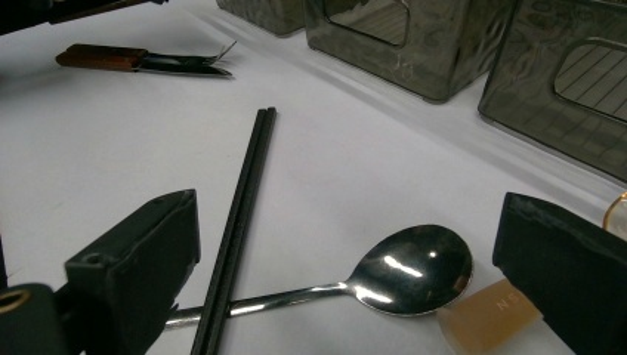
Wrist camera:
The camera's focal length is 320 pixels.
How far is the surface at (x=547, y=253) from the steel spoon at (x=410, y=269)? approx. 62mm
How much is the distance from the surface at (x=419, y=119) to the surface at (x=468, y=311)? approx. 133mm
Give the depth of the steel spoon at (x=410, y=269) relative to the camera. approx. 129mm
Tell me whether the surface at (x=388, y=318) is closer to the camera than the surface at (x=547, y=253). no
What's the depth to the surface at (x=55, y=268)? approx. 168mm
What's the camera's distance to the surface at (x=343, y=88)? approx. 250mm
